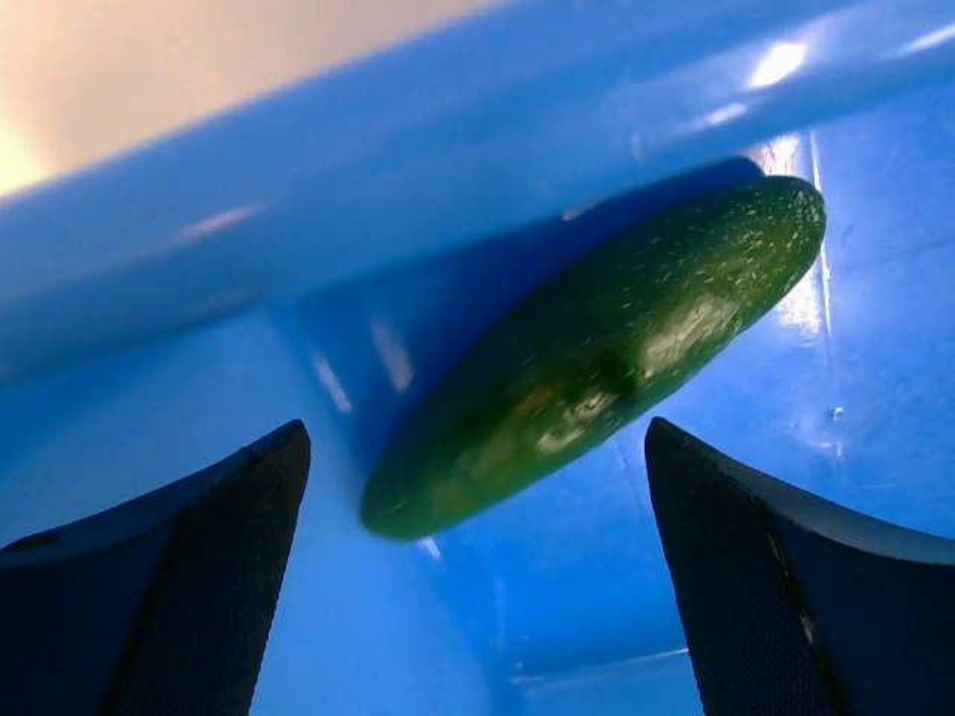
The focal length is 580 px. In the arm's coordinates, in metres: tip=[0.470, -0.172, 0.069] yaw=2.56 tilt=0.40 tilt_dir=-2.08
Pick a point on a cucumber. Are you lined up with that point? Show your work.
Cucumber: pixel (597, 358)
Spot straight below the gripper: (473, 396)
Offset right in the image ≈ 0.031 m
Offset up in the image ≈ 0.016 m
Image right, in the arm's axes = (cos(yaw), sin(yaw)) = (cos(2.56), sin(2.56)) = (-0.836, 0.549)
Image up, in the arm's axes = (-sin(yaw), cos(yaw)) = (-0.549, -0.836)
Move = offset right · image right + offset up · image up = 0.031 · (-0.836, 0.549) + 0.016 · (-0.549, -0.836) = (-0.035, 0.004) m
Target = tip + move = (0.470, -0.172) + (-0.035, 0.004) = (0.435, -0.168) m
Distance to move = √((-0.035)² + 0.004²) = 0.035 m
Lined up (within 0.02 m)? 0.035 ≥ 0.02, so no
